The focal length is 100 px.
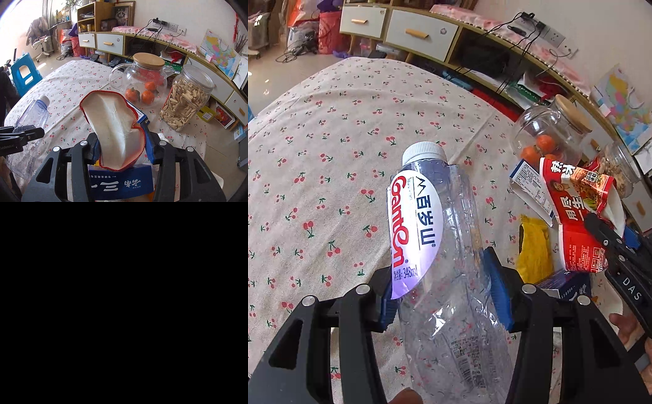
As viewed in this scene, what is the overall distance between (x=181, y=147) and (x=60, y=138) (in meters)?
0.31

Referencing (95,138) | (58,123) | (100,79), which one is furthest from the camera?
(100,79)

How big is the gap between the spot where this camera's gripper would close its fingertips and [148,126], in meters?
0.12

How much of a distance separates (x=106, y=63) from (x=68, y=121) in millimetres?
948

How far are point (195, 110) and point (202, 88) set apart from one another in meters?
0.05

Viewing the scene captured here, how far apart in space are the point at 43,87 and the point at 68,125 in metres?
0.27

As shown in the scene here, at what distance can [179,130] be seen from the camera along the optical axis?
8.46 inches

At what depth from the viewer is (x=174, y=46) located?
531mm

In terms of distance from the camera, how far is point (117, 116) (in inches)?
3.99

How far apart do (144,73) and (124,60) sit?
2.537 feet

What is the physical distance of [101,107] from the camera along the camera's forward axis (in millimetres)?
109

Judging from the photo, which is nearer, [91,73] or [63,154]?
[63,154]

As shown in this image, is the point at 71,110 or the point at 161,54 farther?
the point at 161,54

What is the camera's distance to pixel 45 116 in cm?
13.9

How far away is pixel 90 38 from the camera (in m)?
0.90

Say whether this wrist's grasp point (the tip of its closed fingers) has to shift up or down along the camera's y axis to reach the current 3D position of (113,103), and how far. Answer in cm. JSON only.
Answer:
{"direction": "up", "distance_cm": 3.5}

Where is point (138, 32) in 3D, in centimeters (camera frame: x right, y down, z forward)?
(11.9, -56.0, 62.2)

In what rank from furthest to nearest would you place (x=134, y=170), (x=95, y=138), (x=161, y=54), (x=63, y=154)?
(x=161, y=54), (x=134, y=170), (x=95, y=138), (x=63, y=154)

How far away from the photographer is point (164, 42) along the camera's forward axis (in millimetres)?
565

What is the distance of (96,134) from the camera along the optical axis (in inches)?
3.65

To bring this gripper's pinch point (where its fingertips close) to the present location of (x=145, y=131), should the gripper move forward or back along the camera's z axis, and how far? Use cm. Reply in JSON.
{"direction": "back", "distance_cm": 3.1}

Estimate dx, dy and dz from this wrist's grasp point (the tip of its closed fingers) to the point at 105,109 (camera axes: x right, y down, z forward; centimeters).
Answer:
(-2.2, -2.8, -2.2)

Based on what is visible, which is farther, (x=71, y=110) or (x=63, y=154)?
(x=71, y=110)

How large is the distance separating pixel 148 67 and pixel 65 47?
6.391 feet

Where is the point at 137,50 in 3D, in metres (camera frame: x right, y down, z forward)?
(0.123, -0.448, 0.749)

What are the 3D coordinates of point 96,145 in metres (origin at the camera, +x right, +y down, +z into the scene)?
(-0.026, 0.041, 0.080)

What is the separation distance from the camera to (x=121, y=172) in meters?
0.12
